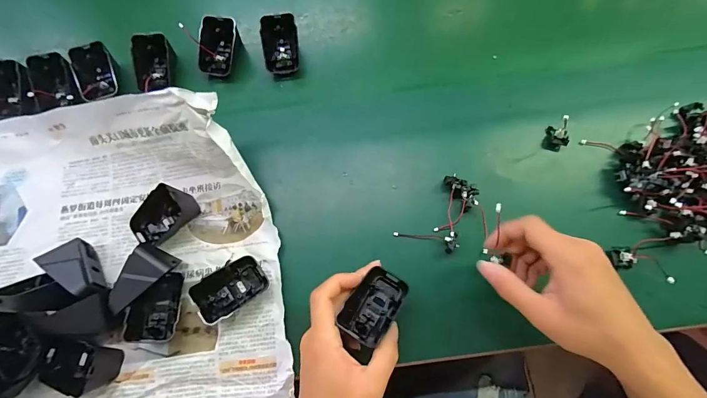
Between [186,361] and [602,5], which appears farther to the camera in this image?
[602,5]

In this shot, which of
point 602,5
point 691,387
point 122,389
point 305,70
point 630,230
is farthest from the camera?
point 602,5

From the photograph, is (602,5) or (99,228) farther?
(602,5)

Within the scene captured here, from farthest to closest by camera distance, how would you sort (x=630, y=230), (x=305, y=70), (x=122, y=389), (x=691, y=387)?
1. (x=305, y=70)
2. (x=630, y=230)
3. (x=122, y=389)
4. (x=691, y=387)

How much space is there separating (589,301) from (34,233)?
1.810 feet

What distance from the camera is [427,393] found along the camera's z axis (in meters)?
0.45

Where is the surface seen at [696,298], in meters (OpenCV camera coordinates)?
(0.344, 0.100, 0.354)

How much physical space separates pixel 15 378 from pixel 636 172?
2.066 ft

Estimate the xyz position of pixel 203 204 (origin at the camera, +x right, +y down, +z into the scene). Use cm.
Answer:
(-17.0, 0.6, 39.7)

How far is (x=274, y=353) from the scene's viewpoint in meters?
0.35

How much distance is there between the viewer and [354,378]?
281mm

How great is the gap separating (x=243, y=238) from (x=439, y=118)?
0.32 meters

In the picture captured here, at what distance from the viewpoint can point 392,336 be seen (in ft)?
1.02

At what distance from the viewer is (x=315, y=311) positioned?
0.982ft

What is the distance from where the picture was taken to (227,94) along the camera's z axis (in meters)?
0.45

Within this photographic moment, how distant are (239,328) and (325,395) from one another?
12.7cm

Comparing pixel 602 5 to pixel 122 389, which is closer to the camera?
pixel 122 389

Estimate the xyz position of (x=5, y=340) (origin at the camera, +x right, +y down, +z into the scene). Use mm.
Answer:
(-343, 140, 347)

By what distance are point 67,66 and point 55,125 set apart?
7.9cm

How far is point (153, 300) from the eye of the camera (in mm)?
363

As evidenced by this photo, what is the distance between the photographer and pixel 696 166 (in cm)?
35.6

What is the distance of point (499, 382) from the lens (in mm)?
455

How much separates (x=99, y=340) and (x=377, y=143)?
0.36m
